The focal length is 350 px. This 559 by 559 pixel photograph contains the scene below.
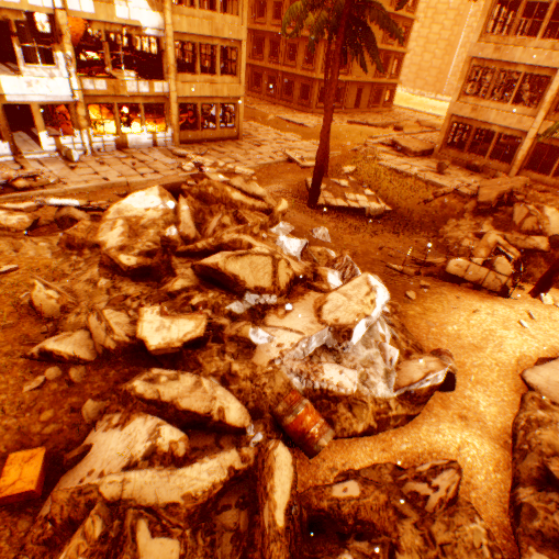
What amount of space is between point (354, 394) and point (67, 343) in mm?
4969

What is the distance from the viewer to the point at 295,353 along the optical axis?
6.18 m

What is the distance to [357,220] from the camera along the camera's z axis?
51.3 feet

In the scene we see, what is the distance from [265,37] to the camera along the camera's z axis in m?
38.1

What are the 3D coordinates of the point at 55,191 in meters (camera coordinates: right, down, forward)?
(-8.69, -3.38, 14.16)

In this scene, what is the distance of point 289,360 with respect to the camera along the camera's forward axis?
20.0 feet

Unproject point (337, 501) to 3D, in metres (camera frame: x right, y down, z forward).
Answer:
(0.72, 2.73, 4.16)

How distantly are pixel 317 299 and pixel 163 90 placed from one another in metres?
18.1

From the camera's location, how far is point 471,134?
2182cm

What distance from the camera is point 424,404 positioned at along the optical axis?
625 centimetres

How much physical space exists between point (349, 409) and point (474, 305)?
6.03 meters

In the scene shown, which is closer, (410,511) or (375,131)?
(410,511)

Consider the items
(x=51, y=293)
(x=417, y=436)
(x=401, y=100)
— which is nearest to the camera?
(x=417, y=436)

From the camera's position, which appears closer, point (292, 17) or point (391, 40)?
point (292, 17)

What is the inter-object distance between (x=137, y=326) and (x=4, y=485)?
8.64 ft

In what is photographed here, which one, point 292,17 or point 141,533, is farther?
point 292,17

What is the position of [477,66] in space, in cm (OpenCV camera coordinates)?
(1153, -1234, 2066)

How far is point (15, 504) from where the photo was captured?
401 centimetres

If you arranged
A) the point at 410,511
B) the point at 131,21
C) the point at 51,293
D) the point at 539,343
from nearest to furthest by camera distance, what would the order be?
the point at 410,511, the point at 51,293, the point at 539,343, the point at 131,21

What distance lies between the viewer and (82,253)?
921 centimetres

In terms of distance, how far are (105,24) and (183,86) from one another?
4.51 m

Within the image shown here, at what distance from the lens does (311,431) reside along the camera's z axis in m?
4.87

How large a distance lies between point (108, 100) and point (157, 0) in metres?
5.40
